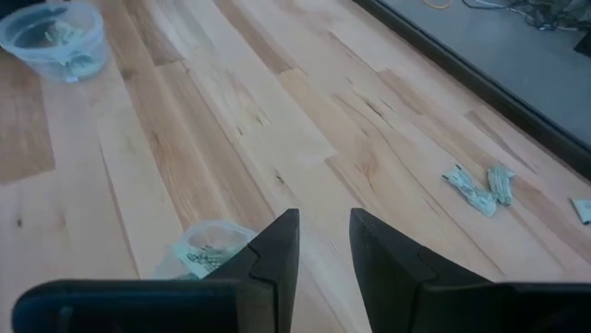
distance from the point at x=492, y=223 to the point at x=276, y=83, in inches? 11 inches
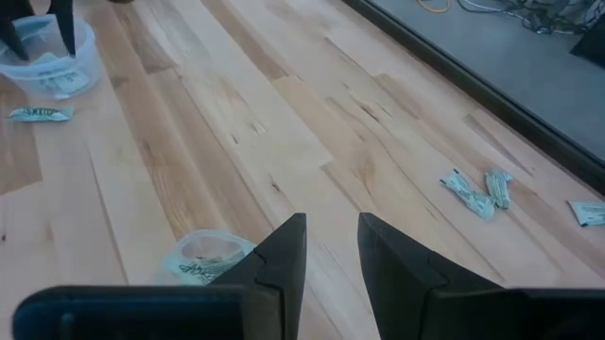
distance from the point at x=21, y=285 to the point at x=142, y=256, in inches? 3 inches
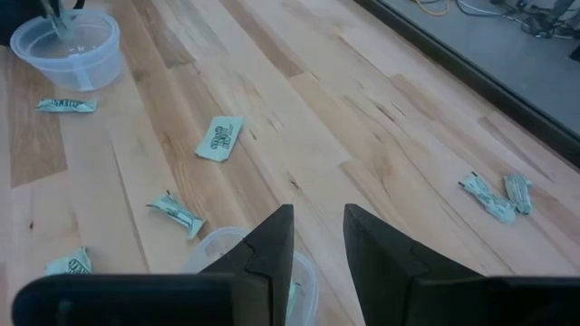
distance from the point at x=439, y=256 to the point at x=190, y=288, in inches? 2 inches
